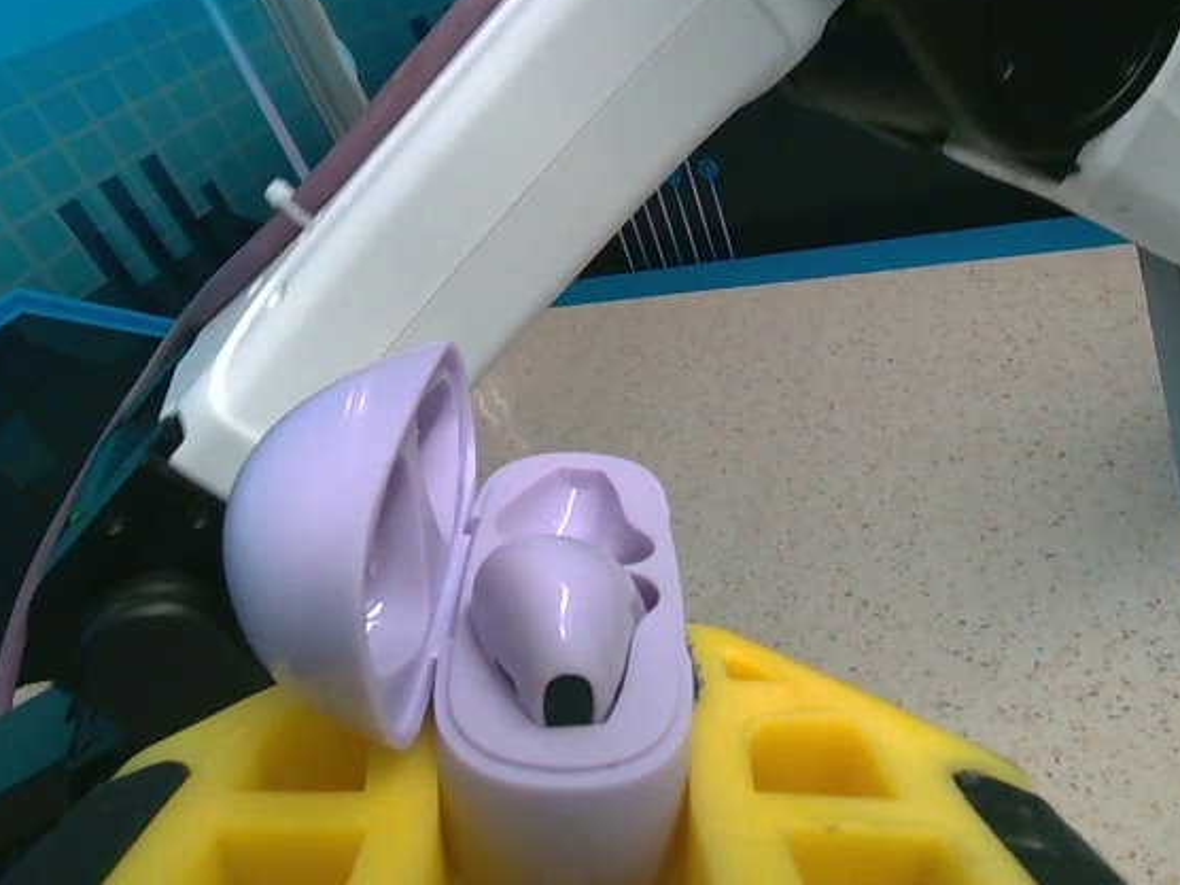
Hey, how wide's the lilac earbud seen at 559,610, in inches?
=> About 0.5 in.
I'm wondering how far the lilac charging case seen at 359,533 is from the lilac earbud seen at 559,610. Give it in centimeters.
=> About 1.5 cm.
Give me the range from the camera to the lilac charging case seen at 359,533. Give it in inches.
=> About 2.3 in.
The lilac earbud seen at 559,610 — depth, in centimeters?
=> About 5.9 cm.
